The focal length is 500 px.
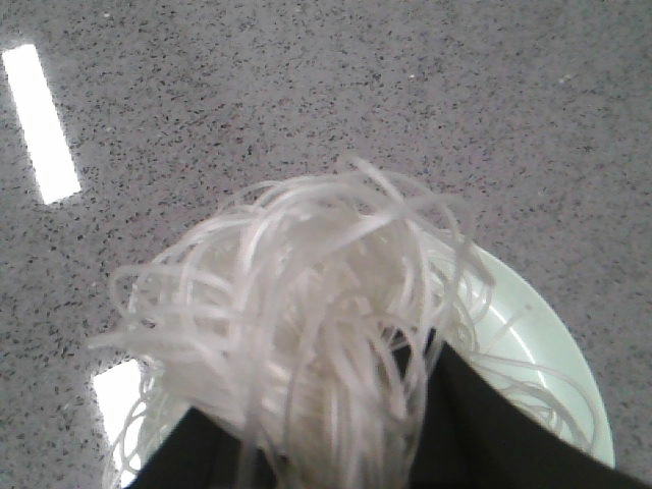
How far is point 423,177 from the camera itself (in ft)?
0.94

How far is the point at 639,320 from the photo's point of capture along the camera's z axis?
0.25 m

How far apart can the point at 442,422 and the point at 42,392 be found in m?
0.20

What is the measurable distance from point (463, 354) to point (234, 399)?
16.1cm

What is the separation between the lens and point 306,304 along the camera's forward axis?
0.344 feet

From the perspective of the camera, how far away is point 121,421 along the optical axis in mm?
217

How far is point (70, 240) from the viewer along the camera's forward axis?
0.26 meters

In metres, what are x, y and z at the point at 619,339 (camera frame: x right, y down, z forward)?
(0.143, 0.051, 0.244)

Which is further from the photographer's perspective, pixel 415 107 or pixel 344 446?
pixel 415 107

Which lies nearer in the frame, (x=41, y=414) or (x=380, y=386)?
(x=380, y=386)

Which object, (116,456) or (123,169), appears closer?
(116,456)

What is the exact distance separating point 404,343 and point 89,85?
28.5 centimetres

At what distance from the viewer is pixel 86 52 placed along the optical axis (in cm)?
32.1

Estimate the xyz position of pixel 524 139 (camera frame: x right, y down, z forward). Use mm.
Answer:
(121, -56, 303)

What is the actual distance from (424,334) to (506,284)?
0.498 feet

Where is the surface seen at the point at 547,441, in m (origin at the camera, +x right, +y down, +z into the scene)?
(0.032, 0.030, 0.072)

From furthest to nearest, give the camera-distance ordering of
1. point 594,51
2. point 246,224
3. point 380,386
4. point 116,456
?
point 594,51 → point 116,456 → point 246,224 → point 380,386

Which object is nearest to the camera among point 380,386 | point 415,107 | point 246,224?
point 380,386

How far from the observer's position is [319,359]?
95 millimetres

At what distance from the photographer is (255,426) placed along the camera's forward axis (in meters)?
0.08

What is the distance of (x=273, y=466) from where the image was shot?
0.08m

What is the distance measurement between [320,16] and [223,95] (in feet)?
0.31

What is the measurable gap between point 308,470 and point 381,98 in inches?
10.32
